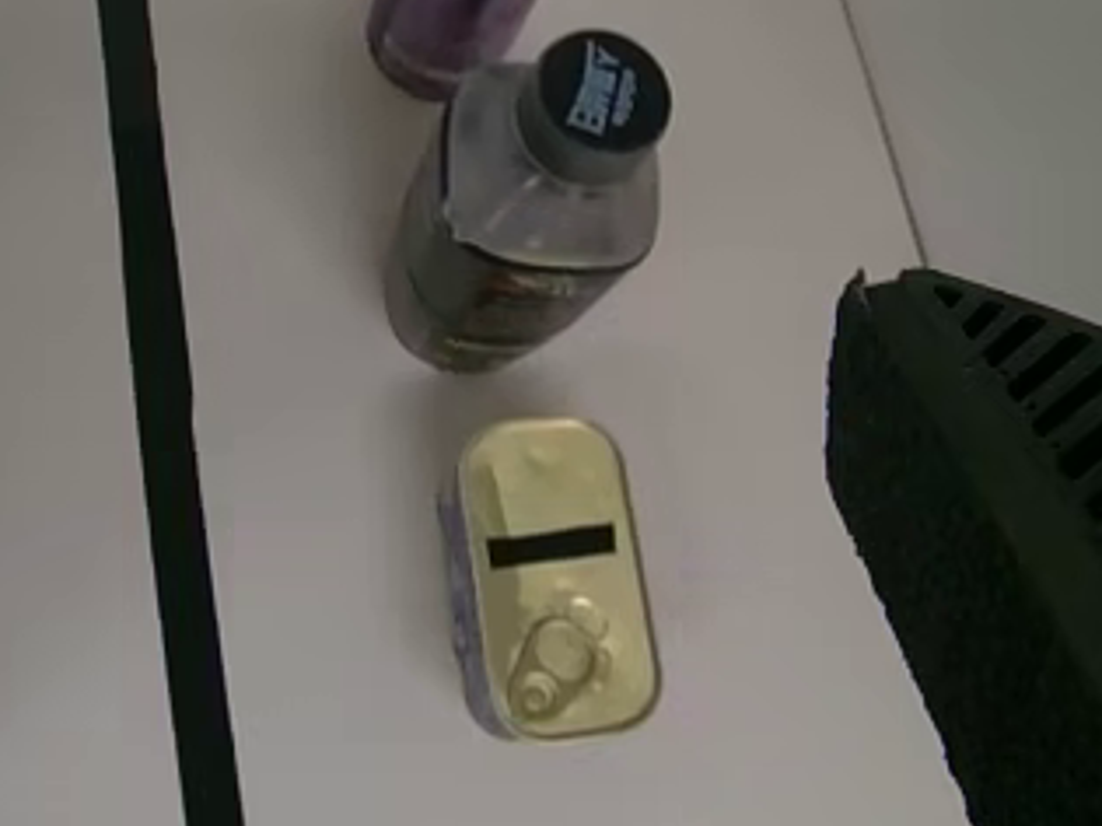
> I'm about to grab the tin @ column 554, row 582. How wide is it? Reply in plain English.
6.2 cm wide.
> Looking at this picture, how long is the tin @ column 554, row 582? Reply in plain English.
My estimate is 9.8 cm.
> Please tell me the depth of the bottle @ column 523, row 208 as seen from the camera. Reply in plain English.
39.1 cm, roughly.
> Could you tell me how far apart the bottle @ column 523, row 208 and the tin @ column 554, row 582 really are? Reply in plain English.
12.8 cm
